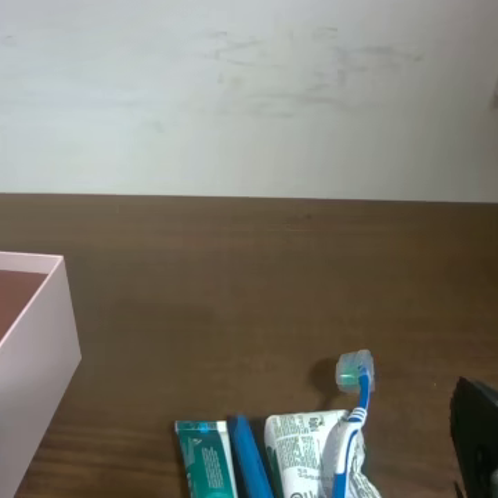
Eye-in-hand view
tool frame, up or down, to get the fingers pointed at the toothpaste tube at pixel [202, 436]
Move the gripper down.

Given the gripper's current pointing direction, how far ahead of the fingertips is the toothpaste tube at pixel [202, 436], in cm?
Close to 13.1 centimeters.

